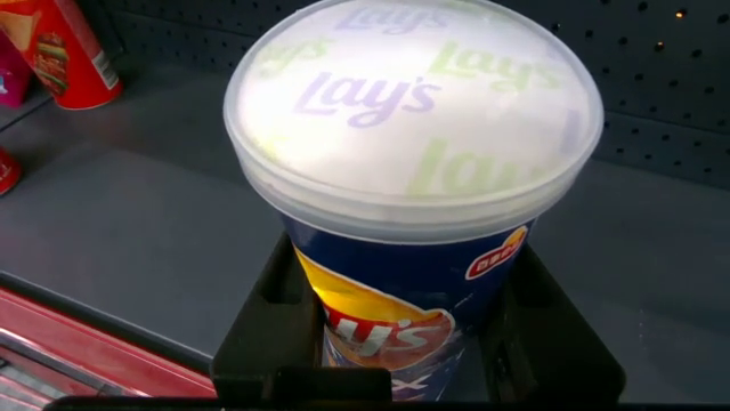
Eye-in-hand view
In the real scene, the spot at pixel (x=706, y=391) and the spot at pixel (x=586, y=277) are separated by 4 inches, point to point.
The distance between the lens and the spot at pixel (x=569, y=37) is 12 inches.
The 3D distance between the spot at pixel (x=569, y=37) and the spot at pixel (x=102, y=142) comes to 17 inches.
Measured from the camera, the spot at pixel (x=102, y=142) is 14 inches away.
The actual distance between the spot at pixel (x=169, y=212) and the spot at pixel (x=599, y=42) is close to 15 inches.
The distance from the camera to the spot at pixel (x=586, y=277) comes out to 11 inches.
